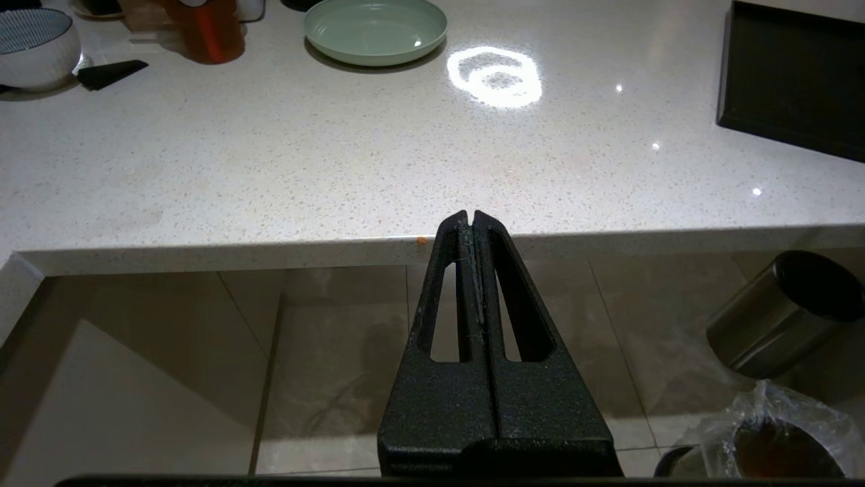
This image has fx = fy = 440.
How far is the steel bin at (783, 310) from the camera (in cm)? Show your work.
Actual span ≈ 22.2 cm
Edges: (760, 275), (811, 351)
Span in the image = √((811 − 760)² + (351 − 275)²) = 92 px
Distance = focal length × actual span ÷ span in the image = 440 × 22.2 ÷ 92 = 106.2 cm
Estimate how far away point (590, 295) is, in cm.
141.3
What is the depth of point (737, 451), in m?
0.81
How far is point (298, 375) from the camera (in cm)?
120.4
